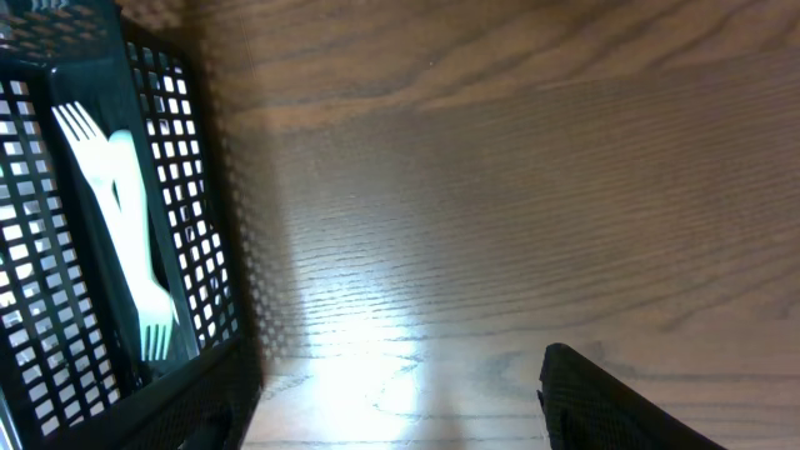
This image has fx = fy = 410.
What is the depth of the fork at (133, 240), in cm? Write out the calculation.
True span ≈ 16.7 cm
Edges: (88, 114), (169, 341)
Apparent span = sqrt((169 - 88)^2 + (341 - 114)^2) = 241 px
Distance from the camera = focal length * true span / apparent span = 410 * 16.7 / 241 = 28.4 cm
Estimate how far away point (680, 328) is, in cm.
28.4
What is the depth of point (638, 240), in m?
0.273
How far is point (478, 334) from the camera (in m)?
0.297
